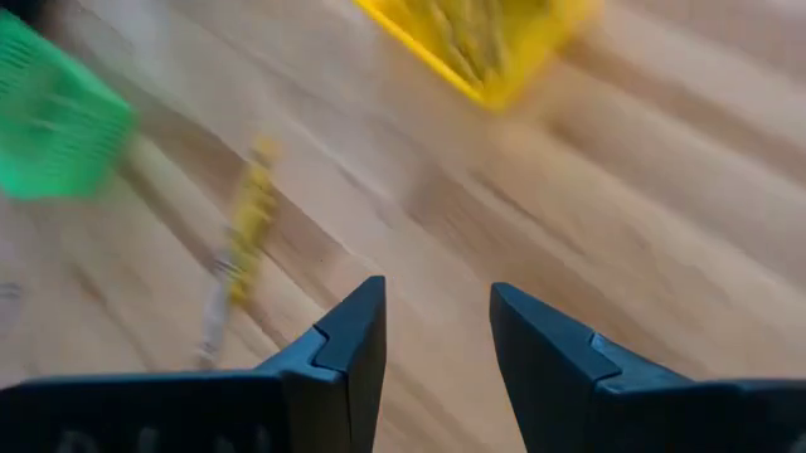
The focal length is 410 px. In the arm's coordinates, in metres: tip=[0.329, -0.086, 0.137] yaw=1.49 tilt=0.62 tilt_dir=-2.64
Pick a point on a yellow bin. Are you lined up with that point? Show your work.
Yellow bin: at (485, 39)
Going straight down, the gripper lands at: (519, 291)
Error right in the picture ≈ -0.012 m
Error up in the picture ≈ 0.156 m
Picture right, in the arm's axes = (cos(yaw), sin(yaw)) = (cos(1.49), sin(1.49)) = (0.081, 0.997)
Picture up, in the arm's axes = (-sin(yaw), cos(yaw)) = (-0.997, 0.081)
Move = error right × picture right + error up × picture up = -0.012 × (0.081, 0.997) + 0.156 × (-0.997, 0.081) = (-0.157, 0.001) m
Goal = tip + move = (0.329, -0.086) + (-0.157, 0.001) = (0.172, -0.085) m
Distance to move = √((-0.157)² + 0.001²) = 0.157 m
Lined up (within 0.02 m)? 0.157 ≥ 0.02, so no
